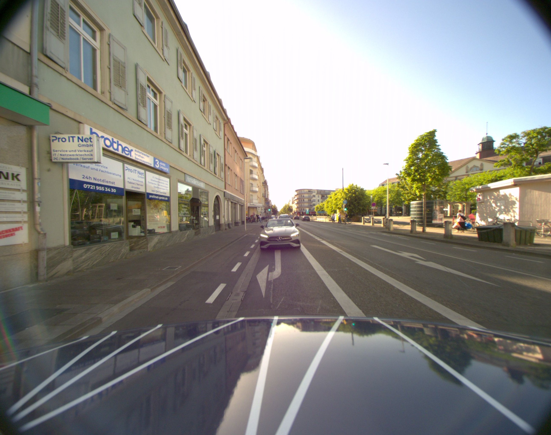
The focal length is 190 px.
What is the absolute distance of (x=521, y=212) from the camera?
48.8 feet

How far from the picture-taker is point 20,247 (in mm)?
3862

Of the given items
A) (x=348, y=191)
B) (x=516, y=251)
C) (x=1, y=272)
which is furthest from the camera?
(x=348, y=191)

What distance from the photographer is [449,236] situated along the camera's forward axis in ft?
36.2

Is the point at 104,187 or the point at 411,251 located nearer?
the point at 104,187

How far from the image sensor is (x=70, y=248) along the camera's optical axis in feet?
16.6

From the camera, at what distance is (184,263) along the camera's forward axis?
6428mm

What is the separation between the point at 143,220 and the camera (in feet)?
29.1

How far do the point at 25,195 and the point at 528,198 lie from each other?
2638 cm

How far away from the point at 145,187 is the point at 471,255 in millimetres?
12641

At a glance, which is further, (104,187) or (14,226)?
(104,187)

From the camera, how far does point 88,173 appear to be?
5364 millimetres

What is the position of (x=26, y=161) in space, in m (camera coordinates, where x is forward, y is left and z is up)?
(3.94, 5.09, 1.18)

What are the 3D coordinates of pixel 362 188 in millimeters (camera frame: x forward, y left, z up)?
(36150, -15993, 5858)

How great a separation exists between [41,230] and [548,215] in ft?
86.0

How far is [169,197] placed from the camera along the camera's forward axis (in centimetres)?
936

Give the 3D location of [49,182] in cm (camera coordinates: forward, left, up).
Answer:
(442, 518, 85)

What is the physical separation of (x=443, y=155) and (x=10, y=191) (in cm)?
1972

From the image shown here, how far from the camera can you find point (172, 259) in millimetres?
6990

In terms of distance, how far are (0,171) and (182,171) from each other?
7.21 meters

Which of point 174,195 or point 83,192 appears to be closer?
point 83,192

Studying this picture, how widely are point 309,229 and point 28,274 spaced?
17.0 m

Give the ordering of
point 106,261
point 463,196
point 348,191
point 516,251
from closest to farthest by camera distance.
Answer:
point 106,261 → point 516,251 → point 348,191 → point 463,196
